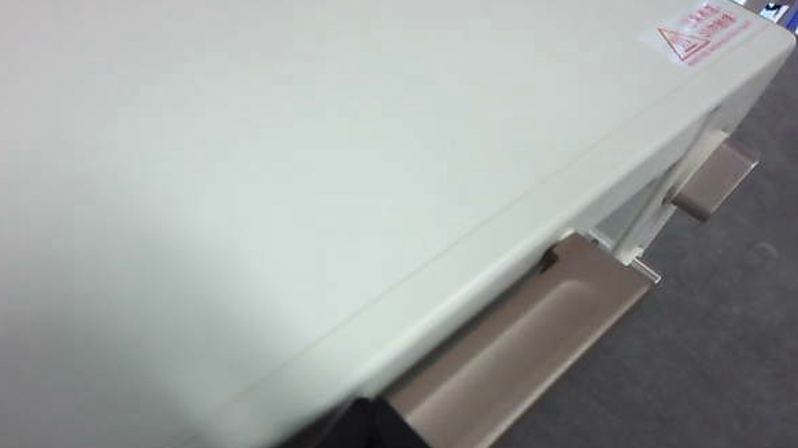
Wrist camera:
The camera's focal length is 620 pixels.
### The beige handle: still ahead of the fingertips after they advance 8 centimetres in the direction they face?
nope

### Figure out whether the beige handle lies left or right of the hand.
The lateral correction needed for the beige handle is to the right.

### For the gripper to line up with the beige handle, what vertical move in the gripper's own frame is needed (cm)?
According to the wrist camera, the beige handle sits relative to the claw's center line at 0.3 centimetres up.

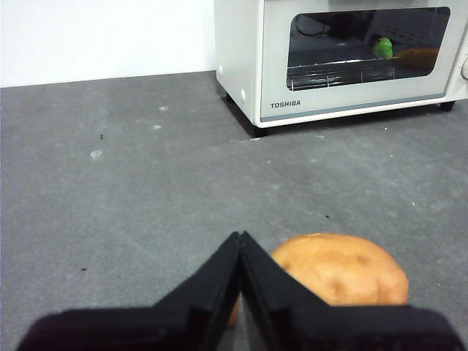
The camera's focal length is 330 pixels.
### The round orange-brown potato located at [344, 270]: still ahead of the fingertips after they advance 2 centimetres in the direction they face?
yep

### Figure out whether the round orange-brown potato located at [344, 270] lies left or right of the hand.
The lateral correction needed for the round orange-brown potato located at [344, 270] is to the right.

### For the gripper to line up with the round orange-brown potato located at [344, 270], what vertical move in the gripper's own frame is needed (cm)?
According to the wrist camera, the round orange-brown potato located at [344, 270] sits relative to the claw's center line at 4.4 centimetres down.

